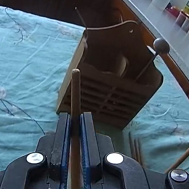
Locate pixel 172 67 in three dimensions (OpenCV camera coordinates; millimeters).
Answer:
(304, -95, 767)

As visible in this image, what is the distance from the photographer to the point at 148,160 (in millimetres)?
388

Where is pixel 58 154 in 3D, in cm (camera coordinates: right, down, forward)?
(-1.4, 2.5, 8.4)

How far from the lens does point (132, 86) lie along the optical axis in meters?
0.340

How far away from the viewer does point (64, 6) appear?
4.178 ft

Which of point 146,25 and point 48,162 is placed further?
point 146,25

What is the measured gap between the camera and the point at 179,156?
0.430 meters

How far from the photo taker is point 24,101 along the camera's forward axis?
1.160ft

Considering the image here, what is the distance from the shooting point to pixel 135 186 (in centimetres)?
6.8

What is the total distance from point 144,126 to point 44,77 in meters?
0.241

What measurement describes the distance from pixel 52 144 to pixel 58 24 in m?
0.565

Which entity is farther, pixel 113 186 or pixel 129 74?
pixel 129 74

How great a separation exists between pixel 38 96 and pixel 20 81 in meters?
0.048

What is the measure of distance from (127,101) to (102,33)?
0.124 m

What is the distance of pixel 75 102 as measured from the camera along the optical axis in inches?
5.35

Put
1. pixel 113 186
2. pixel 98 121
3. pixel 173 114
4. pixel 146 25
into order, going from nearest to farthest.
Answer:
pixel 113 186
pixel 98 121
pixel 173 114
pixel 146 25

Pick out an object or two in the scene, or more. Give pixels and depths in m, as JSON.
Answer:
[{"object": "wooden holder", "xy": [110, 90], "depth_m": 0.342}]

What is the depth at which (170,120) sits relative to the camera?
1.677 ft
